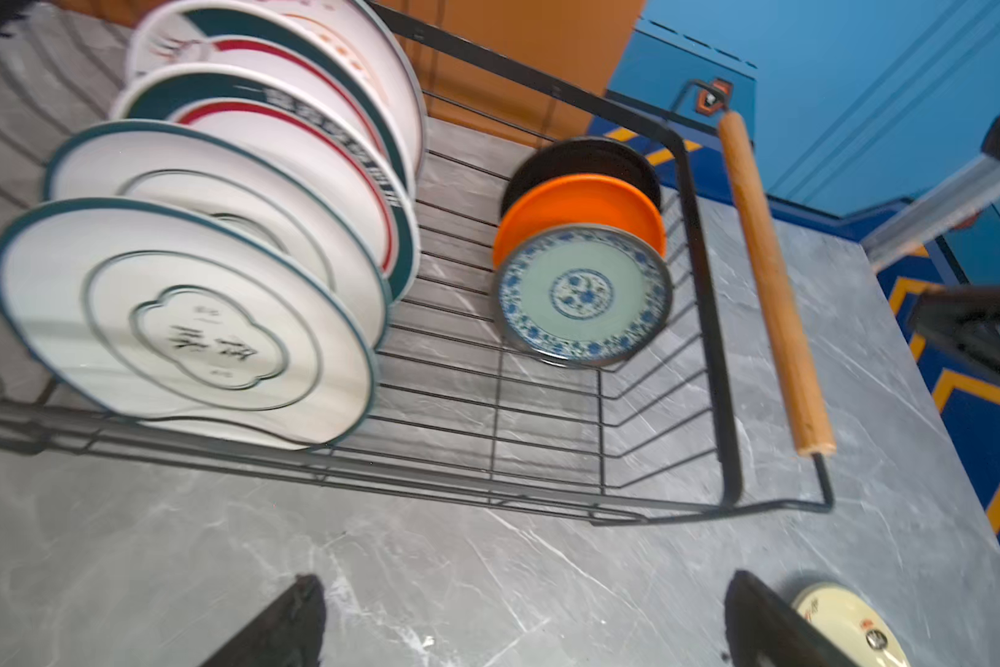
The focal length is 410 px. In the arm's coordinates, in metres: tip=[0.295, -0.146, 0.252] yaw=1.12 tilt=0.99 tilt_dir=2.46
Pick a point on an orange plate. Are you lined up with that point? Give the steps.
Orange plate: at (577, 204)
Where the gripper would land, going straight down: (408, 598)
Gap right in the image ≈ 0.086 m
Gap up in the image ≈ 0.259 m
Image right, in the arm's axes = (cos(yaw), sin(yaw)) = (cos(1.12), sin(1.12)) = (0.436, 0.900)
Image up, in the arm's axes = (-sin(yaw), cos(yaw)) = (-0.900, 0.436)
Move = gap right × image right + gap up × image up = 0.086 × (0.436, 0.900) + 0.259 × (-0.900, 0.436) = (-0.196, 0.190) m
Goal = tip + move = (0.295, -0.146) + (-0.196, 0.190) = (0.099, 0.044) m
Length of the move = √((-0.196)² + 0.190²) = 0.273 m
Lined up (within 0.02 m)? 0.273 ≥ 0.02, so no
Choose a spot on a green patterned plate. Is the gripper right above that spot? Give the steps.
Green patterned plate: at (584, 293)
Where the gripper would land, going straight down: (408, 598)
Gap right in the image ≈ 0.110 m
Gap up in the image ≈ 0.214 m
Image right, in the arm's axes = (cos(yaw), sin(yaw)) = (cos(1.12), sin(1.12)) = (0.436, 0.900)
Image up, in the arm's axes = (-sin(yaw), cos(yaw)) = (-0.900, 0.436)
Move = gap right × image right + gap up × image up = 0.110 × (0.436, 0.900) + 0.214 × (-0.900, 0.436) = (-0.145, 0.192) m
Goal = tip + move = (0.295, -0.146) + (-0.145, 0.192) = (0.150, 0.046) m
Length of the move = √((-0.145)² + 0.192²) = 0.241 m
Lined up (within 0.02 m)? 0.241 ≥ 0.02, so no
